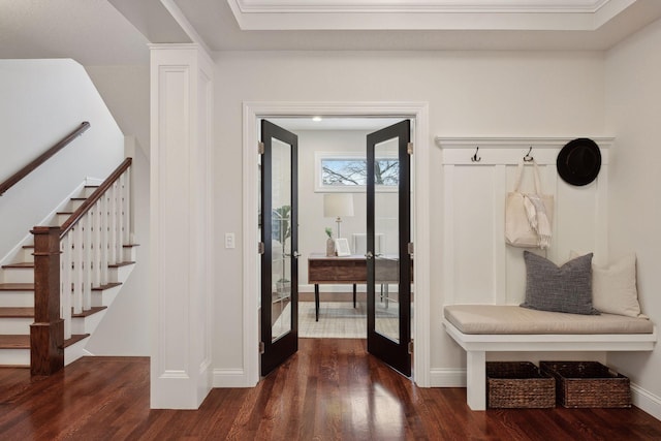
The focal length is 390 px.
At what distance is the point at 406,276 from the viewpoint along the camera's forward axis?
314 cm

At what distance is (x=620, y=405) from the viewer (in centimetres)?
259

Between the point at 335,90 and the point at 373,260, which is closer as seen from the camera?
the point at 335,90

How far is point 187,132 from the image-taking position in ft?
8.45

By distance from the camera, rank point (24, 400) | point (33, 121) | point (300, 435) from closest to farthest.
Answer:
point (300, 435) < point (24, 400) < point (33, 121)

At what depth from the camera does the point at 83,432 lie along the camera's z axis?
227 cm

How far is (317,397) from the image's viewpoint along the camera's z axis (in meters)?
2.73

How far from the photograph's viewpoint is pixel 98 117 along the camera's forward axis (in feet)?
16.6

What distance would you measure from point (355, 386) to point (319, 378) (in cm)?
31

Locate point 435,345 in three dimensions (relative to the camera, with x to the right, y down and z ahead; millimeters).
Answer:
(792, 944, 2949)

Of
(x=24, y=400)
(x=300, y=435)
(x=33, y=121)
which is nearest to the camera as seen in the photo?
(x=300, y=435)

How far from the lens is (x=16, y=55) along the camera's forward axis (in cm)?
319

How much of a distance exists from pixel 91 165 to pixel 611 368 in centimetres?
582

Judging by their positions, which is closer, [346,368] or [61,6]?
[61,6]

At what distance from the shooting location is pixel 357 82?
2.95 metres

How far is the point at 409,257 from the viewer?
10.2 ft

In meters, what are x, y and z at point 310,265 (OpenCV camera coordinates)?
(-0.25, 0.56, 4.77)

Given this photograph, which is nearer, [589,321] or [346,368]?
[589,321]

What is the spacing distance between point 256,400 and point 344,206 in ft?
9.27

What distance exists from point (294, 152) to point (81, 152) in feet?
9.69

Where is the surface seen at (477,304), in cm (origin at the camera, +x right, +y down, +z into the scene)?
(111, 63, 294)

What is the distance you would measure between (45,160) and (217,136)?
2.61 metres

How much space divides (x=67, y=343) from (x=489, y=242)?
3.54 m
